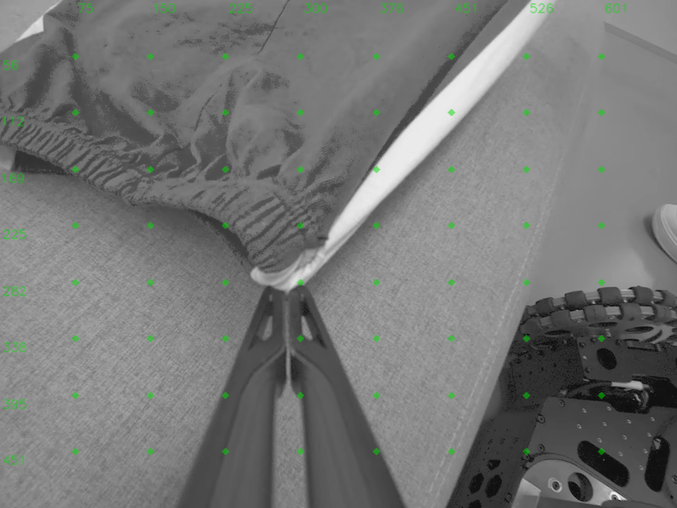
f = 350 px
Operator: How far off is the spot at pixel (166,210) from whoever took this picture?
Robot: The depth is 6.7 inches.
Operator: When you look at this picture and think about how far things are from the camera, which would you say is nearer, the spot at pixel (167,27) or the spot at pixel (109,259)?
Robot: The spot at pixel (109,259) is closer.
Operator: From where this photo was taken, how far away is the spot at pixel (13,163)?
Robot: Estimated at 6.3 inches.
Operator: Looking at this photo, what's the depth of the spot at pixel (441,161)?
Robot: It's roughly 9.1 inches from the lens.
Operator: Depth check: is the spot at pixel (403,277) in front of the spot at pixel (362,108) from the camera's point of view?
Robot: nope
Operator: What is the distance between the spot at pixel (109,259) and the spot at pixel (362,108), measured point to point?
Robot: Roughly 5.3 inches in a straight line.
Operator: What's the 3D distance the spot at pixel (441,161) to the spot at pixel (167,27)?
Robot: Around 7.7 inches, point to point.
